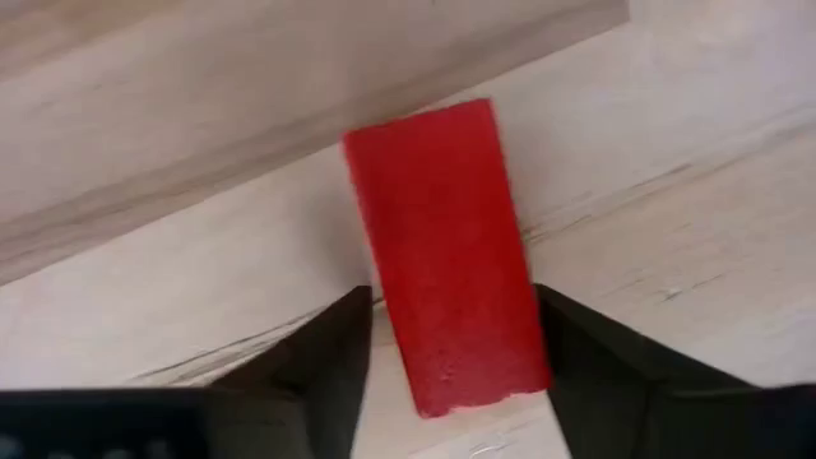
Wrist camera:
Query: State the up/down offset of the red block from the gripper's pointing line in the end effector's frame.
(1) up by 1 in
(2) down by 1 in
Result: 1
